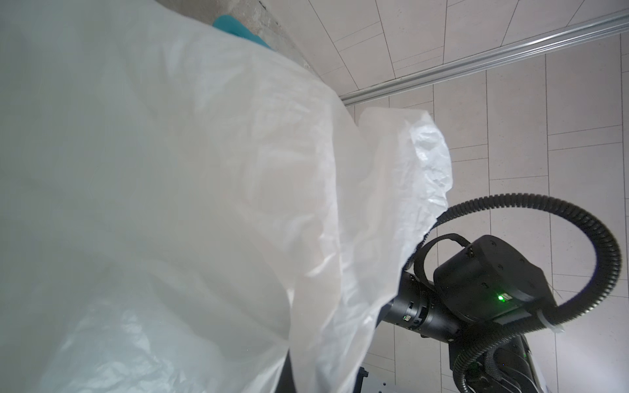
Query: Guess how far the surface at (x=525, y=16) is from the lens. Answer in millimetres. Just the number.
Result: 517
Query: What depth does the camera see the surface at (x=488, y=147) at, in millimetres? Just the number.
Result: 665
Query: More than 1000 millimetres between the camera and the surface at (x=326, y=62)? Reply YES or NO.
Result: NO
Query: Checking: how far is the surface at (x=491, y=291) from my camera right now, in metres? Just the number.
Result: 0.195
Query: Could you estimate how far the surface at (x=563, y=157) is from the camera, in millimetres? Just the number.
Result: 596
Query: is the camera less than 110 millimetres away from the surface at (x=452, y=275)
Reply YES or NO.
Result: NO
